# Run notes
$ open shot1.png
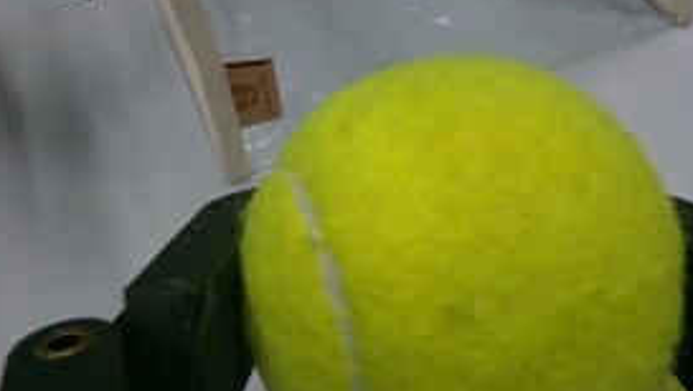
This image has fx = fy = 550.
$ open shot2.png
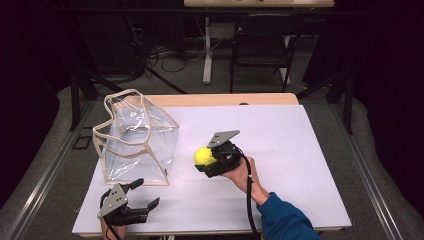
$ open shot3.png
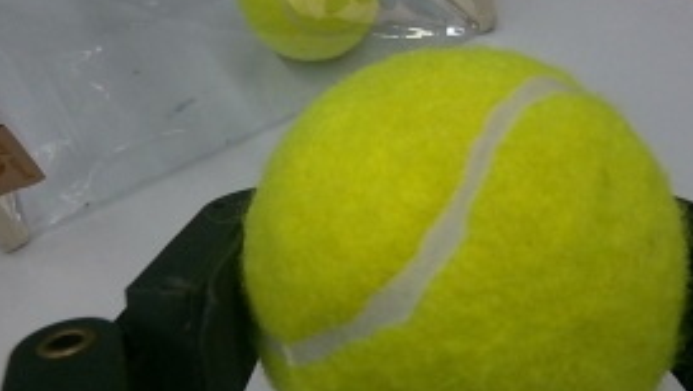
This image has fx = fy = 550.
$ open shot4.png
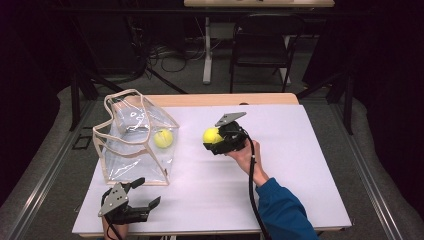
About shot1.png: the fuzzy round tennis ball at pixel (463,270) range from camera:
5.9 cm
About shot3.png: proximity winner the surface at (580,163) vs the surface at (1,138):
the surface at (580,163)
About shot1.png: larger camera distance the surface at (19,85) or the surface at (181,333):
the surface at (19,85)
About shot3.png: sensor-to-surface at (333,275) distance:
6.4 cm
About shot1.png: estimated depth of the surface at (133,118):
27.5 cm
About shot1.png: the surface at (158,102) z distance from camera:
27.9 cm
